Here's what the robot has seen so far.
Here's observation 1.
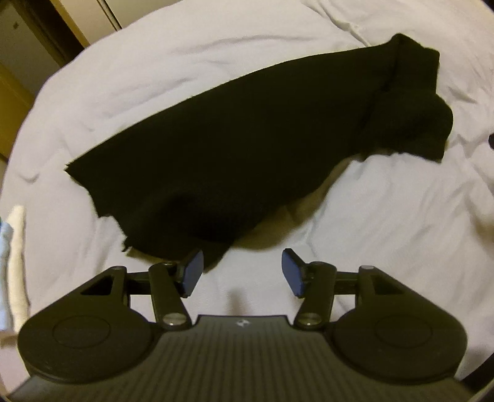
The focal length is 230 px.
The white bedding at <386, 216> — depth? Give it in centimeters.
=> 18.4
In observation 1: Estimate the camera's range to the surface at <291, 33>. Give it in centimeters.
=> 35.3
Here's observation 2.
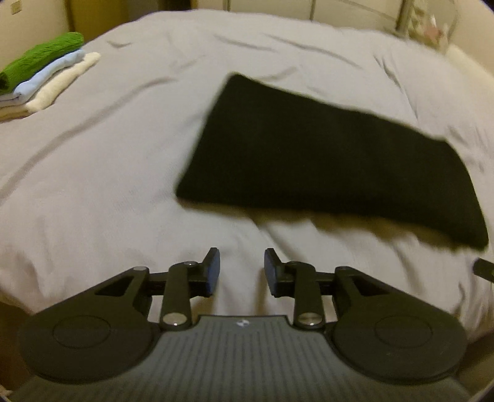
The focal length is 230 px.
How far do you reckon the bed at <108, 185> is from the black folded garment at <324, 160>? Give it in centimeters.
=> 23.5
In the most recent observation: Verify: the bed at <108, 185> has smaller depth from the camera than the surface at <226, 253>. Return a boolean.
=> false
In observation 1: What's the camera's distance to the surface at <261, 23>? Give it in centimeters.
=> 38.3
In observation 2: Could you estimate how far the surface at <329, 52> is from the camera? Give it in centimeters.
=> 58.8
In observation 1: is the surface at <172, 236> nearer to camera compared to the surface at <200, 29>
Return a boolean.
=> true
